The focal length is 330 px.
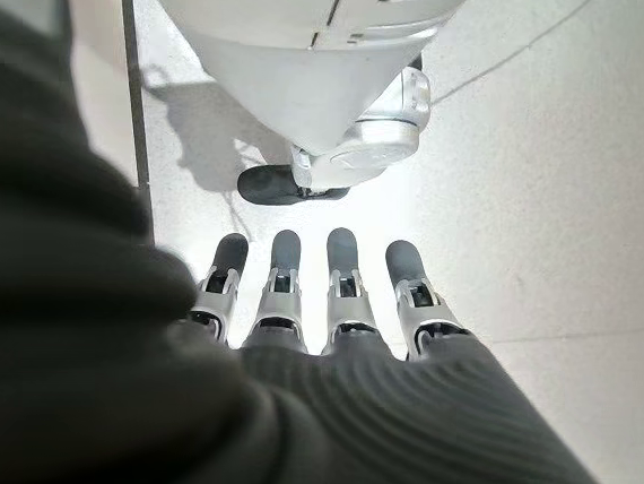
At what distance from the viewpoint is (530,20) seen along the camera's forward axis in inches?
21.25

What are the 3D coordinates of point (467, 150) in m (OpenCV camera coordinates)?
(0.216, -0.137, 0.536)

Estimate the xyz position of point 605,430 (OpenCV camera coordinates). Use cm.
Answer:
(45.2, 30.3, 57.7)

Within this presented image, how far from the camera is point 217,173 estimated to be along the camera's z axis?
1.612 ft

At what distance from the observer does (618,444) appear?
581mm

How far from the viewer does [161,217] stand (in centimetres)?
48.2

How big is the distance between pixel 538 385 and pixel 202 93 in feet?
2.245

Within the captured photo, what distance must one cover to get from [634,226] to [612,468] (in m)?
0.395

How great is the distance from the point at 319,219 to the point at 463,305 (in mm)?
261

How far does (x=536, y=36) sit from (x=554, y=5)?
58 mm

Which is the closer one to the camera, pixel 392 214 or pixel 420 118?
pixel 420 118

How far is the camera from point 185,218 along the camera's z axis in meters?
0.488

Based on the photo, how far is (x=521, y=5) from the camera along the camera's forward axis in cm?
53.8

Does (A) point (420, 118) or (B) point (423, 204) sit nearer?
(A) point (420, 118)

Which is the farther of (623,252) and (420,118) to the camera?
(623,252)

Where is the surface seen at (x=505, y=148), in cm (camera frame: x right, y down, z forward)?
(27.4, -14.1, 54.2)

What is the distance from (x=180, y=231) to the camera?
19.21 inches

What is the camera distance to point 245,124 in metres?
0.492

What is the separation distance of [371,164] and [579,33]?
0.486m

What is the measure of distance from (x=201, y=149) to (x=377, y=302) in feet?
1.170

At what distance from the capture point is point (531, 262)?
0.554 m
